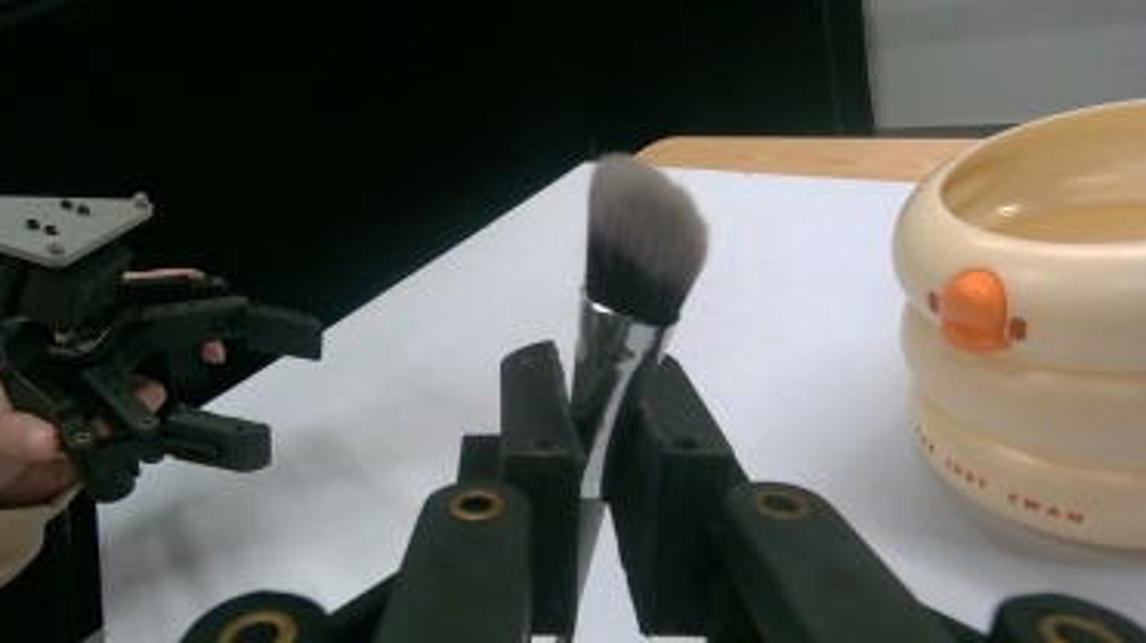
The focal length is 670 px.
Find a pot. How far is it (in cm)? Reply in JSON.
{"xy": [1042, 449], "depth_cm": 18.1}
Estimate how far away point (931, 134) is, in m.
1.644
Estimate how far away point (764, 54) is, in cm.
129.5
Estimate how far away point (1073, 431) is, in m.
0.171
